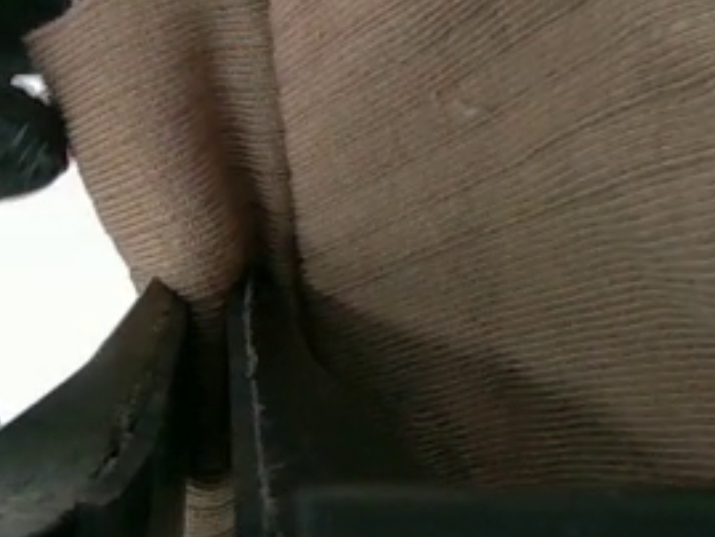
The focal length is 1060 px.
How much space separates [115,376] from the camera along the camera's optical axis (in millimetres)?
109

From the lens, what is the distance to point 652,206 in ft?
0.295

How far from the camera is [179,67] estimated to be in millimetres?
126

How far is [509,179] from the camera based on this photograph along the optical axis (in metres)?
0.104

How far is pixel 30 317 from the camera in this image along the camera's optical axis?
291 mm

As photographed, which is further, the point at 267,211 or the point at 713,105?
the point at 267,211

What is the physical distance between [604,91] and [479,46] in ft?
0.048

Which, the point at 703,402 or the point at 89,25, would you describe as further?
the point at 89,25

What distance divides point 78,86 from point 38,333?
17.4cm

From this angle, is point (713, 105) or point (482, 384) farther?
point (482, 384)

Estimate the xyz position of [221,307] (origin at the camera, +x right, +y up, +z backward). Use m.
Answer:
(-0.017, -0.005, -0.135)

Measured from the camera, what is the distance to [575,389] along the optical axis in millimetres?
106

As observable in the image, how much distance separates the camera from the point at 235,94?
129mm

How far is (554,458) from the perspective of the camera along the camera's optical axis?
111 mm

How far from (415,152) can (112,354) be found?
0.129 feet

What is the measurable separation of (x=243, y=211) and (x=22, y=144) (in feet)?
0.097

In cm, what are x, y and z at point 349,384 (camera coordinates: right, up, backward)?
(-0.1, -1.1, -10.1)
